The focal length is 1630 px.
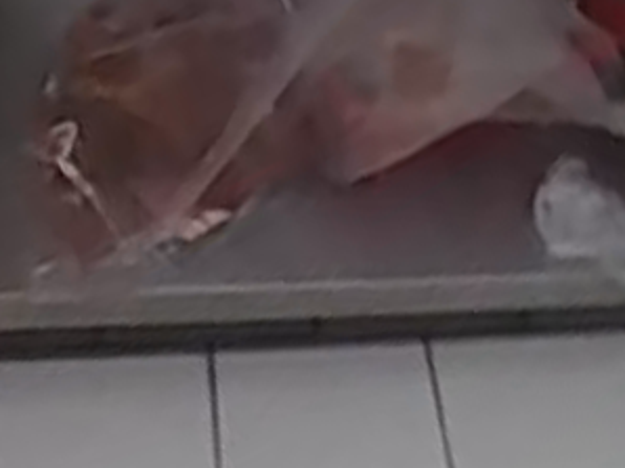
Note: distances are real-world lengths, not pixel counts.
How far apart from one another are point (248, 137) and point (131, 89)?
0.462 feet

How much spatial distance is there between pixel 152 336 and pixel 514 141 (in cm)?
35.1

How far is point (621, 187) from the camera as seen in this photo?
1.380 meters

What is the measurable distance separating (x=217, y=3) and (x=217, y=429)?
358 millimetres

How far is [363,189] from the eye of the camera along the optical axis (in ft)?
4.331

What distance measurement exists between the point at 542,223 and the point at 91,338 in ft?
1.294

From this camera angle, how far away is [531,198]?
137.7 cm

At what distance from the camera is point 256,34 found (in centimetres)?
132.4

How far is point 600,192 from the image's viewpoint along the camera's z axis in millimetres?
1380

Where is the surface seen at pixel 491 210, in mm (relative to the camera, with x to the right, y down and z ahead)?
(146, -19, 1327)

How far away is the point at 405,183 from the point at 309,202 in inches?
3.14

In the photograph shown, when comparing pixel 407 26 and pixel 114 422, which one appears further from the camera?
pixel 114 422

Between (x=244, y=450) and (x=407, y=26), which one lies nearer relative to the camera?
(x=407, y=26)

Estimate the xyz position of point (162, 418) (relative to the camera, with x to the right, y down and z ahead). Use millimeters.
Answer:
(-125, 154, 1393)

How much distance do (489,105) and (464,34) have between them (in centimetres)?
6.7

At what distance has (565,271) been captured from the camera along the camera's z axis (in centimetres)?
135.1

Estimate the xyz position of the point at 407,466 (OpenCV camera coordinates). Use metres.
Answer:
(0.080, 0.194, 1.379)

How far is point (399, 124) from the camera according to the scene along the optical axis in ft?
4.249

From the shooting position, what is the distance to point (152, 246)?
1291 mm

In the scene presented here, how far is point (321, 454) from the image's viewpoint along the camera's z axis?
1382 millimetres

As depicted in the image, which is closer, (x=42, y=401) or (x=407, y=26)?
(x=407, y=26)
